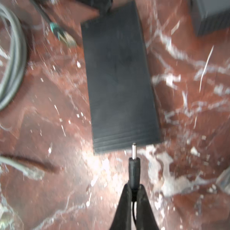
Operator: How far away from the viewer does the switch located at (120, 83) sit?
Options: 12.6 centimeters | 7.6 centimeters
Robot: 12.6 centimeters
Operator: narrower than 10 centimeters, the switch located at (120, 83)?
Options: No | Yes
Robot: Yes
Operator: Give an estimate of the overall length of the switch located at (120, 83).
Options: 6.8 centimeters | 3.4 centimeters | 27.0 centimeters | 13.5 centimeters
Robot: 13.5 centimeters
